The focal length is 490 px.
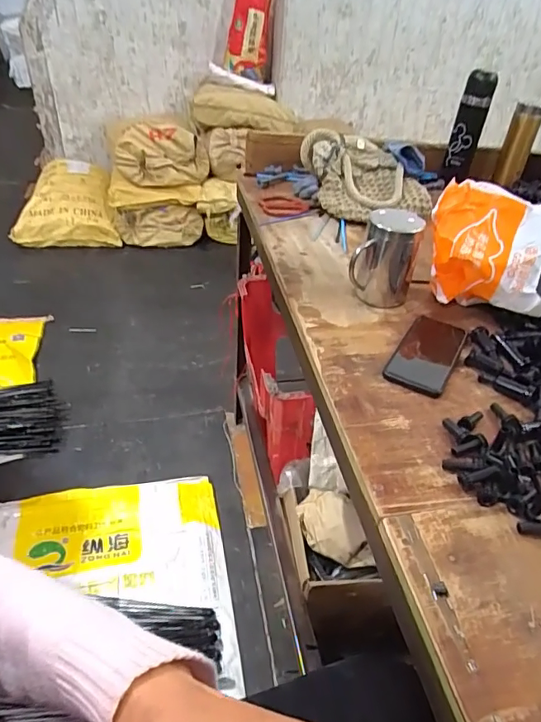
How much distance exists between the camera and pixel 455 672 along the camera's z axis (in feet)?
1.078

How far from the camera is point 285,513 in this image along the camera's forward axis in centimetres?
104.8

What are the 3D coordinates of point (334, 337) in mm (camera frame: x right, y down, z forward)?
(86, -30, 641)

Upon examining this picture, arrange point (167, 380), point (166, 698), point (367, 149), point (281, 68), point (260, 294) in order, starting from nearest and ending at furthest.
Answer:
1. point (166, 698)
2. point (367, 149)
3. point (260, 294)
4. point (167, 380)
5. point (281, 68)

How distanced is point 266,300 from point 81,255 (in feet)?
4.463

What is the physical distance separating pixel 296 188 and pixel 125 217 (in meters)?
1.400

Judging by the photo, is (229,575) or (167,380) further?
(167,380)

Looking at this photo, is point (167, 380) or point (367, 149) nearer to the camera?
point (367, 149)

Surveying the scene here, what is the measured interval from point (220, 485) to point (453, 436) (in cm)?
93.7

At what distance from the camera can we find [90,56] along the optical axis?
2.198m

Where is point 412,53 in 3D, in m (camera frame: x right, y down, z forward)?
(0.655, -1.400, 2.297)

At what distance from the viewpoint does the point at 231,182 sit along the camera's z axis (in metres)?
2.182

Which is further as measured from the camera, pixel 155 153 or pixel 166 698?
pixel 155 153

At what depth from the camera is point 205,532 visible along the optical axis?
1204 millimetres

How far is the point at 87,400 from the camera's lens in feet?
5.126

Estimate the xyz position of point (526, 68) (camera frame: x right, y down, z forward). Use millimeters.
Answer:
(1198, -1358, 2307)

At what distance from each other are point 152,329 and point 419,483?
60.97 inches

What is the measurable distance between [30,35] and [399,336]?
7.390 ft

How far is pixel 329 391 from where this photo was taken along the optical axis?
558mm

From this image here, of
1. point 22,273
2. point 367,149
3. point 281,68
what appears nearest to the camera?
point 367,149

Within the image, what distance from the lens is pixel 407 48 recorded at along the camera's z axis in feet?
7.494

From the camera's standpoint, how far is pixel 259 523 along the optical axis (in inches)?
49.84

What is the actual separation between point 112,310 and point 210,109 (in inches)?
36.20
